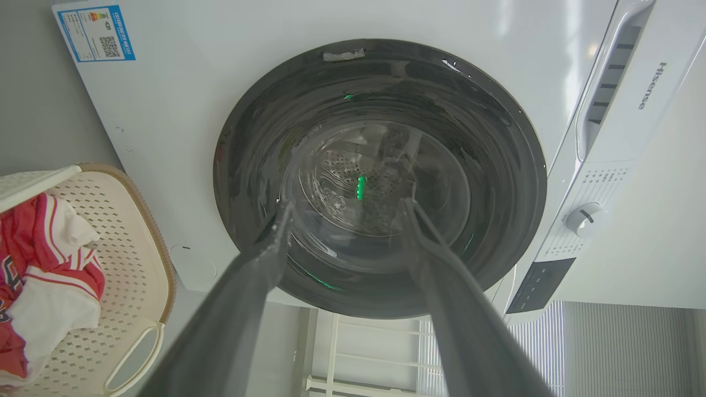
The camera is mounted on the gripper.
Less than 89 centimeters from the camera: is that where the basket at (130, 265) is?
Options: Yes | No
Yes

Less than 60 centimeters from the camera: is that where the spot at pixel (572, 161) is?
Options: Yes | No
Yes

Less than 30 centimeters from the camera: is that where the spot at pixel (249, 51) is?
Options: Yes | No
No

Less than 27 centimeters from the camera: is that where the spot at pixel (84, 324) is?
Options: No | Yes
No

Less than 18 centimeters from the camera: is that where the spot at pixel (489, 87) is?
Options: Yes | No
No

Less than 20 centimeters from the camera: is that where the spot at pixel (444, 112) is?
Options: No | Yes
No

